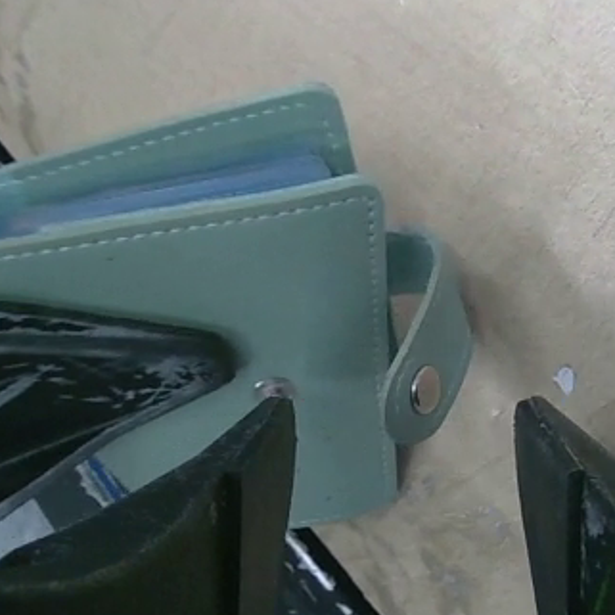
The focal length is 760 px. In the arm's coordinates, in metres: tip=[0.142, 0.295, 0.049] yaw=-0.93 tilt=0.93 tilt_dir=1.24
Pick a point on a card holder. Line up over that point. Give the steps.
Card holder: at (288, 265)
Where the gripper would land: (406, 410)
Gap right in the image ≈ -0.012 m
Gap up in the image ≈ 0.030 m
Image right, in the arm's axes = (cos(yaw), sin(yaw)) = (cos(-0.93), sin(-0.93)) = (0.598, -0.802)
Image up, in the arm's axes = (-sin(yaw), cos(yaw)) = (0.802, 0.598)
Move = gap right × image right + gap up × image up = -0.012 × (0.598, -0.802) + 0.030 × (0.802, 0.598) = (0.017, 0.028) m
Goal = tip + move = (0.142, 0.295) + (0.017, 0.028) = (0.159, 0.323) m
Distance to move = √(0.017² + 0.028²) = 0.033 m
Already lined up (within 0.02 m)? 0.033 ≥ 0.02, so no
